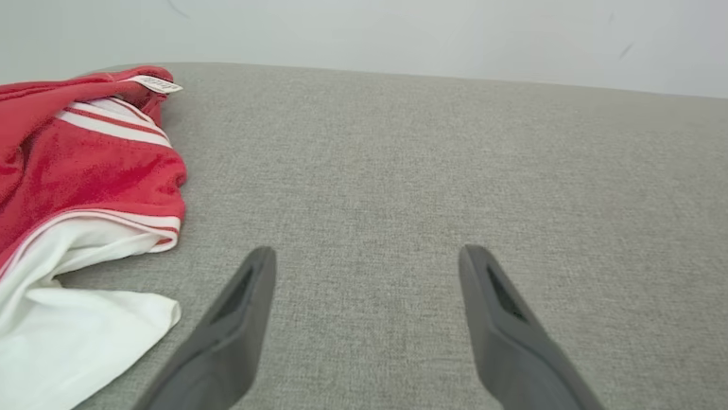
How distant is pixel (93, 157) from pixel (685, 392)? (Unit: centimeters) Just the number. 27.4
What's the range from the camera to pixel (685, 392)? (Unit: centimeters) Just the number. 16.8
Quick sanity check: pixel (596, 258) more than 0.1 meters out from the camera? Yes.
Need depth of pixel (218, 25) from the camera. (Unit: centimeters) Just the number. 57.5
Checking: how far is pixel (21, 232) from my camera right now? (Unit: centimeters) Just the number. 19.6
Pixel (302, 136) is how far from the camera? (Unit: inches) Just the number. 11.7
